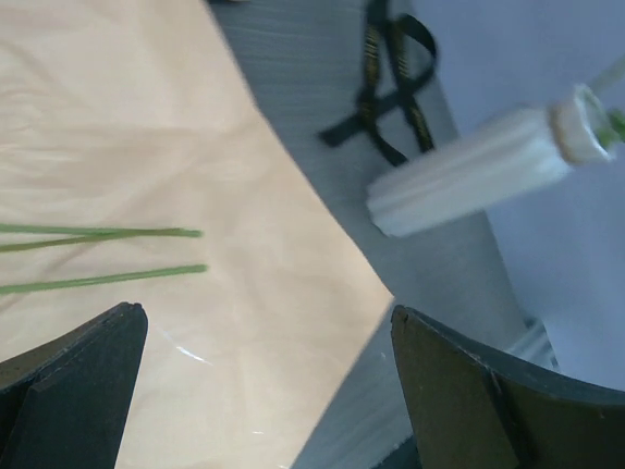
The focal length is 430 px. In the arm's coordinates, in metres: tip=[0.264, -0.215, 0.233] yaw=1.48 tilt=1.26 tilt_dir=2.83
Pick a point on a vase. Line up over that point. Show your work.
Vase: at (529, 147)
Spot straight below the gripper: (104, 361)
Error right in the picture ~ 0.294 m
Error up in the picture ~ 0.186 m
Picture right, in the arm's axes = (cos(yaw), sin(yaw)) = (cos(1.48), sin(1.48)) = (0.091, 0.996)
Picture up, in the arm's axes = (-sin(yaw), cos(yaw)) = (-0.996, 0.091)
Move = error right * picture right + error up * picture up = 0.294 * (0.091, 0.996) + 0.186 * (-0.996, 0.091) = (-0.159, 0.310) m
Goal = tip + move = (0.264, -0.215) + (-0.159, 0.310) = (0.105, 0.095) m
Length of the move = sqrt((-0.159)**2 + 0.310**2) = 0.348 m
Already lined up (within 0.02 m)? 0.348 >= 0.02, so no
